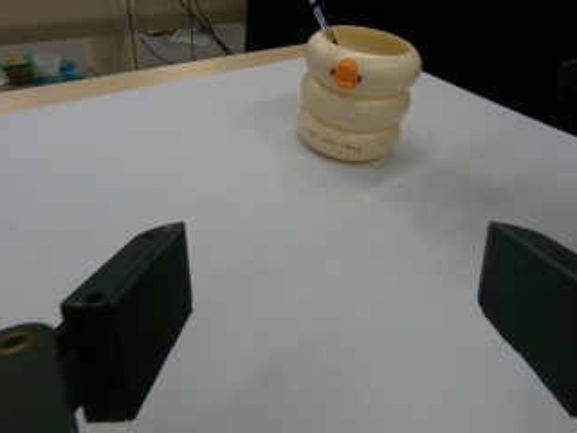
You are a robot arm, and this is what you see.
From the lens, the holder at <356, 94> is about 319 millimeters away.
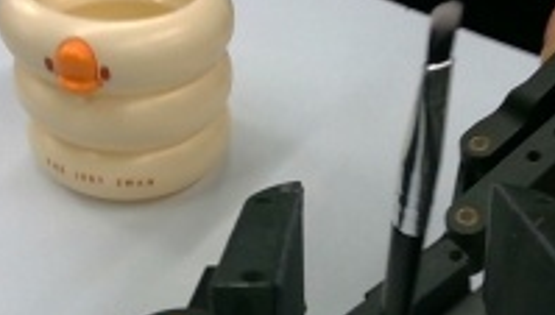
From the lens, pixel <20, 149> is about 341 millimeters away.
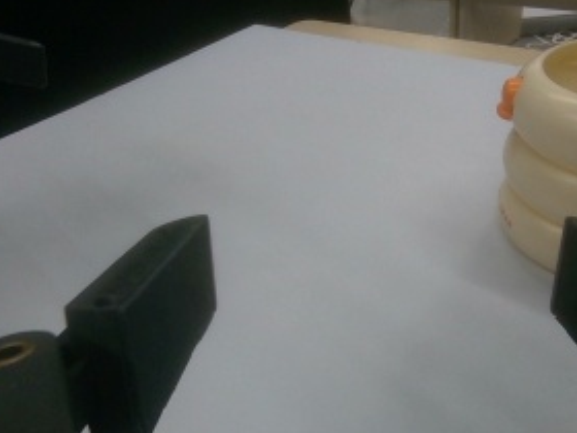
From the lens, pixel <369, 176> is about 327 millimeters away.
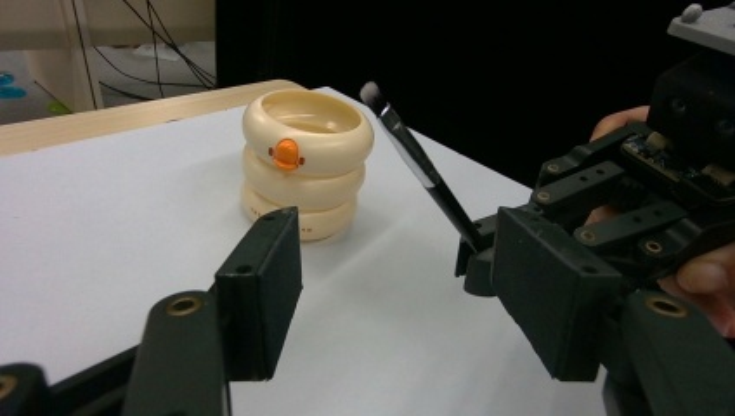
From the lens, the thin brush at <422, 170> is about 108 millimeters away.
